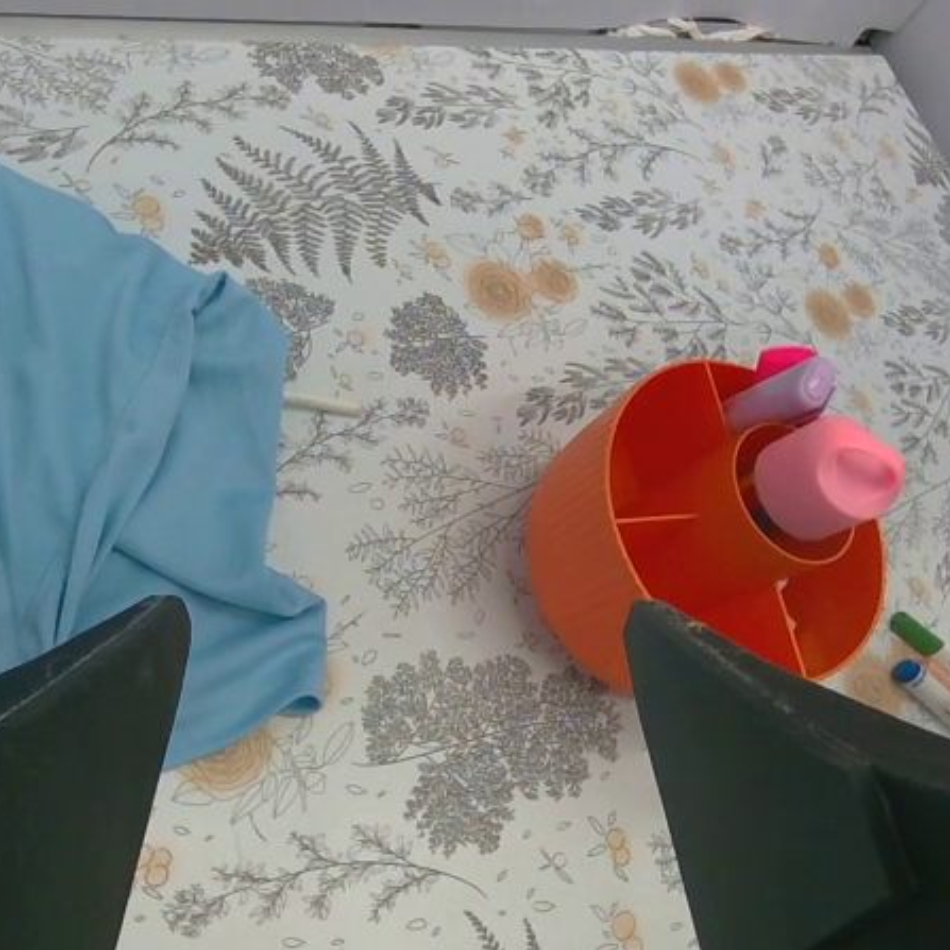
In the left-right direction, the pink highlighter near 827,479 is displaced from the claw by 14.9 cm to the right.
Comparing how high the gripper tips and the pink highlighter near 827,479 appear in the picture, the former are lower.
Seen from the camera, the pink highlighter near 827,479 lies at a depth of 29.7 cm.
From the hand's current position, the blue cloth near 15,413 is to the left.
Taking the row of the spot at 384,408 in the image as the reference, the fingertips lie below it.
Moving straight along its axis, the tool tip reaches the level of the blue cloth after 16.2 cm.
